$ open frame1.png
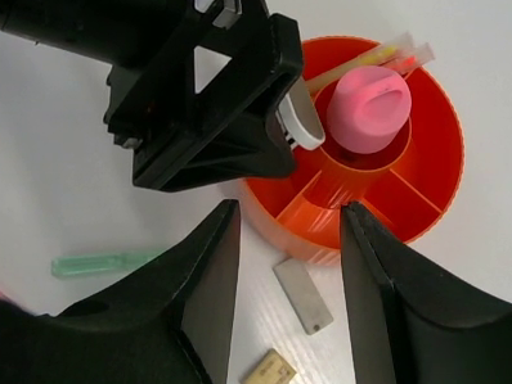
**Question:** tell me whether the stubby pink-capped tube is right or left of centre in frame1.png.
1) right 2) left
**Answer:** 1

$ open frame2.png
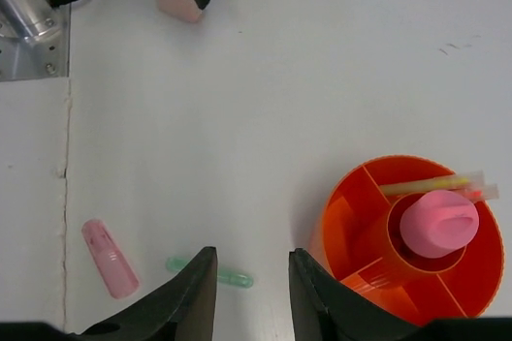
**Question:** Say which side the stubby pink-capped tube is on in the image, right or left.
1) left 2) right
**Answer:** 1

